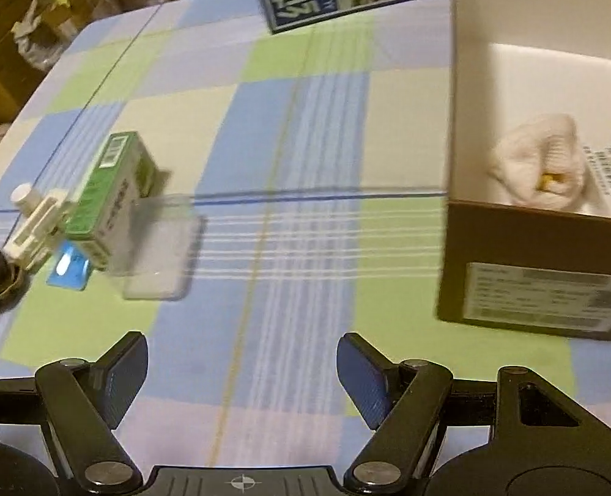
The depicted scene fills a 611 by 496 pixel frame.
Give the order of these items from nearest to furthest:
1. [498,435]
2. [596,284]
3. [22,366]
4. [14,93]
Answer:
[498,435] < [596,284] < [22,366] < [14,93]

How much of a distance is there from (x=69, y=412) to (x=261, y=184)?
33.3 cm

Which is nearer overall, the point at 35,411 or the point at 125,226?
the point at 35,411

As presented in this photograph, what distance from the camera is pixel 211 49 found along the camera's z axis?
549 mm

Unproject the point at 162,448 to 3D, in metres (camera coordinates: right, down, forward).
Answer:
(-0.089, 0.131, 0.267)

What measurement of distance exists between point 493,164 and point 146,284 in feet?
0.961

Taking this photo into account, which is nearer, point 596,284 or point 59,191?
point 596,284

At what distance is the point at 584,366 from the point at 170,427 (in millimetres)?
272

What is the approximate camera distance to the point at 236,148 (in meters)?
0.425

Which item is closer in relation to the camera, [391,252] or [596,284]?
[596,284]

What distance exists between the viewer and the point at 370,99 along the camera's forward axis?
43.1 cm

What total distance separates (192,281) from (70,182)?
217 millimetres

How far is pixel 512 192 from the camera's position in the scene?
0.979 ft

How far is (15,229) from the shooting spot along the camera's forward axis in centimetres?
42.5

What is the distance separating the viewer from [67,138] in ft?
1.635

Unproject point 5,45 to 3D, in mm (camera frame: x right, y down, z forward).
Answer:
(-841, -586, 1017)

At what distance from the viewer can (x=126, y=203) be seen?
367mm

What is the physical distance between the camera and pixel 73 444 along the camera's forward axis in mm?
61

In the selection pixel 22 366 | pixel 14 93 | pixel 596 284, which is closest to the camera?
pixel 596 284

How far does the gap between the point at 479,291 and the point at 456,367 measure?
55 millimetres

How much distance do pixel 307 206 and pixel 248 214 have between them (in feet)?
0.161

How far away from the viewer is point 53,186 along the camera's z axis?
0.451 meters

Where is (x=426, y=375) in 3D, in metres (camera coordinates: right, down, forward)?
(0.026, 0.027, 0.093)
